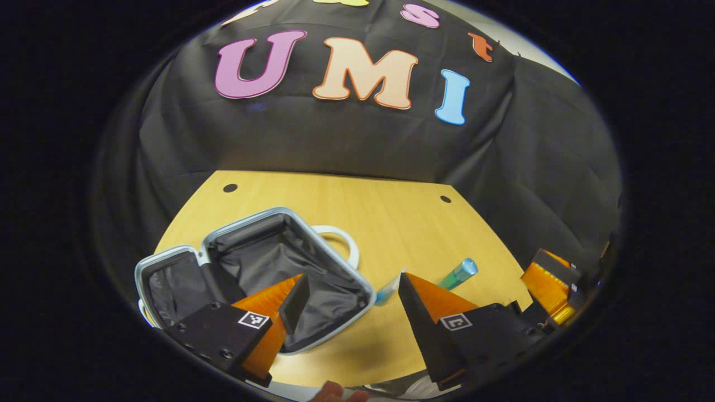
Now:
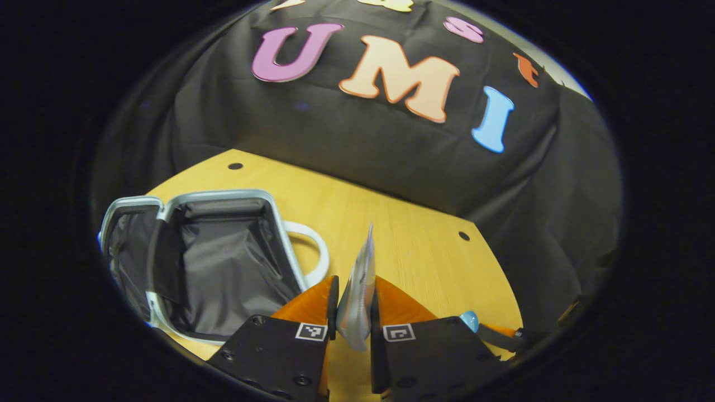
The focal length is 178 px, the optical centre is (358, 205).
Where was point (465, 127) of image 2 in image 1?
[428, 109]
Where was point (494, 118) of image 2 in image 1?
[453, 96]
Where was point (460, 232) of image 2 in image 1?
[441, 196]
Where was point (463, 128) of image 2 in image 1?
[427, 110]
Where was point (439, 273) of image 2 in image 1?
[435, 236]
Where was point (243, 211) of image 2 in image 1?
[268, 228]
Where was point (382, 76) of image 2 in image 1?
[350, 76]
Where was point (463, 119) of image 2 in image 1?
[426, 103]
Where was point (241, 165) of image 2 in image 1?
[235, 185]
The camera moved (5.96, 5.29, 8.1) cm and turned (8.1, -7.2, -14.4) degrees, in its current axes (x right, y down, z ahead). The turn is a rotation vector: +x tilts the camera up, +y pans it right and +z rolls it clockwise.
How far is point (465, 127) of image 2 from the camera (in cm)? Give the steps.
Match in image 1: (428, 109)
Lens distortion: too large to triangulate
Depth: about 47.9 cm
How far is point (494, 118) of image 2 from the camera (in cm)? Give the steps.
Match in image 1: (453, 96)
Lens distortion: too large to triangulate
Depth: about 43.6 cm
